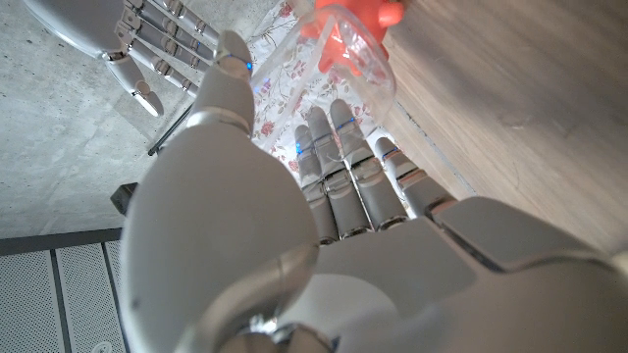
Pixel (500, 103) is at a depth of 12 centimetres.
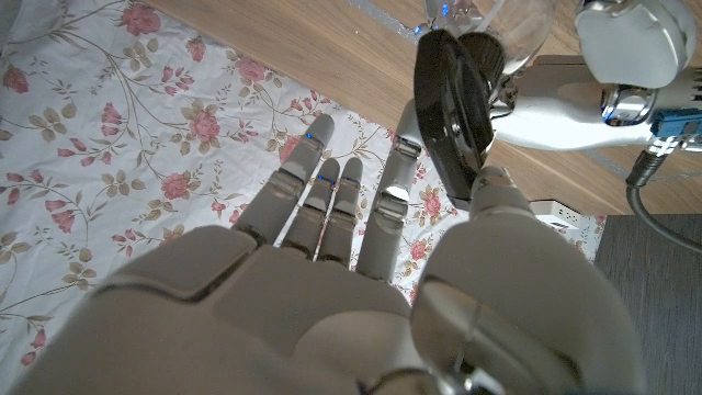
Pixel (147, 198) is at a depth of 48 centimetres.
